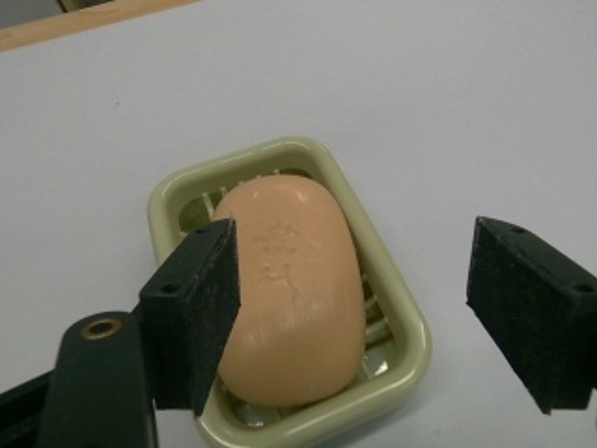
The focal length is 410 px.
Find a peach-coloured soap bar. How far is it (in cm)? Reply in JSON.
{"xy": [293, 351], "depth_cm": 13.3}
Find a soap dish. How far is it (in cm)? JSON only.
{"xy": [236, 424], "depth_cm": 13.0}
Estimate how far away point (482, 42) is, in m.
0.271
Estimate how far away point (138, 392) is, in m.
0.051
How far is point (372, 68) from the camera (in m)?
0.260
